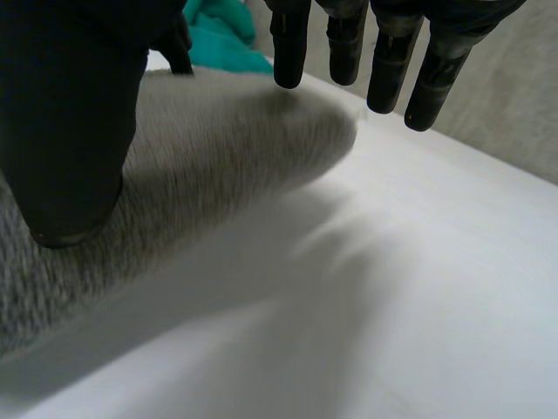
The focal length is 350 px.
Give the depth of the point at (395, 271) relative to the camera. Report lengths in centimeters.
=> 21.5 cm
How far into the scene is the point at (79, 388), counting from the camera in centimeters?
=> 11.7 cm
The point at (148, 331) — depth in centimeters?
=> 14.1 cm
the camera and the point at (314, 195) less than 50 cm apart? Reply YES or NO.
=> YES
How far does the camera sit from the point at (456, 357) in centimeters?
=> 17.0 cm
